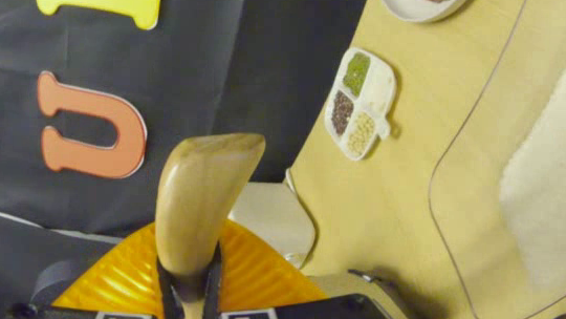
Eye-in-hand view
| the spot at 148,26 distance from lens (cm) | 59.1 |
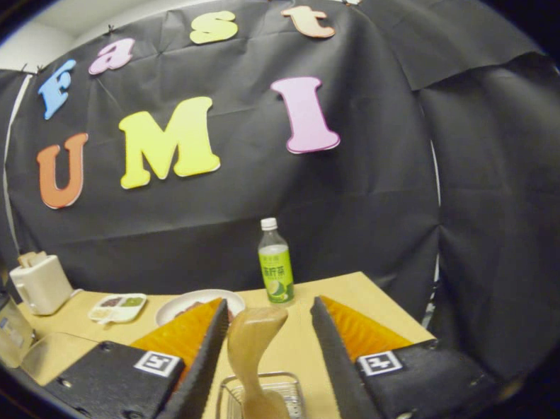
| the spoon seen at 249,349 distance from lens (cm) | 11.3 |
